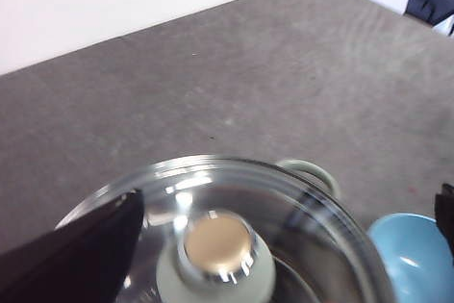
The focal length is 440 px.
[request] Up or down from the gripper's aim in the wrist cam: how far to the lid seen at x=294, y=217? Give it in millimeters. Roughly is fine. Write numbers in words.
[reply] One hundred forty-three millimetres down
[request] Up or down from the gripper's aim in the wrist cam: how far to the plate seen at x=421, y=270? Give it in millimeters. Roughly is fine. Write numbers in words.
[reply] Two hundred forty-nine millimetres down
